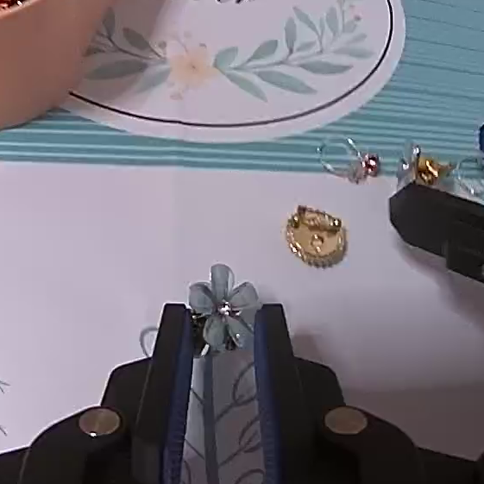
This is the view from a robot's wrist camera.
[request] Suppose a robot must pull the round gold pendant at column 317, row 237, not push it, so it ends up further off-centre in the image. Which side of the round gold pendant should the gripper hold, left or right?
[reply] Right
[request] Which way should a virtual pan shift the view, left or right, so that the round gold pendant drifts toward the centre?
[reply] Right
